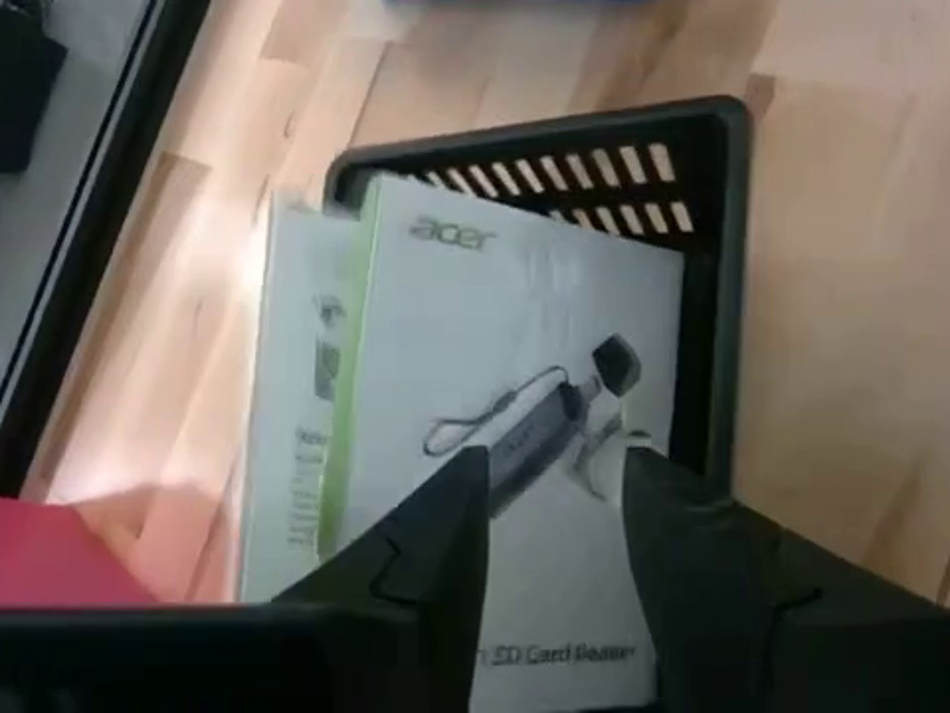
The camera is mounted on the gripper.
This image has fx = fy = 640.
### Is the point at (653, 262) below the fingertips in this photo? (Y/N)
N.

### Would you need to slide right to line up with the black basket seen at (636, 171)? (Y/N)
Y

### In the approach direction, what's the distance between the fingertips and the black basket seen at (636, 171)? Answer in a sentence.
In the pointing direction, the distance still to close between the jaws and the black basket seen at (636, 171) is 61 mm.

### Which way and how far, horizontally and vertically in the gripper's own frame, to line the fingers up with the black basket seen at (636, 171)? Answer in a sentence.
In the end effector's frame, pointing the fingers straight at the black basket seen at (636, 171) calls for a shift of 22 mm to the right and 46 mm up.

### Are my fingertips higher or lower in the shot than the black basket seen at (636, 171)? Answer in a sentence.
In the shot, the fingertips appear lower than the black basket seen at (636, 171).

